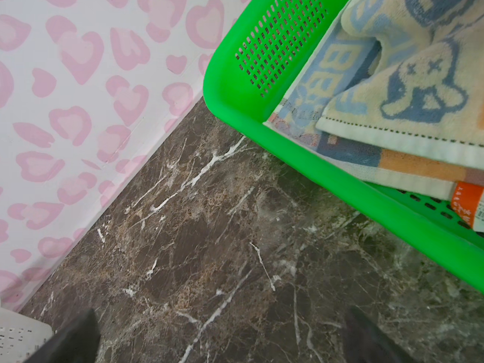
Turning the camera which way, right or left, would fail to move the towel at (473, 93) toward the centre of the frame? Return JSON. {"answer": "left"}
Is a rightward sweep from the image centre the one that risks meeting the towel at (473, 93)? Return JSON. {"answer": "yes"}
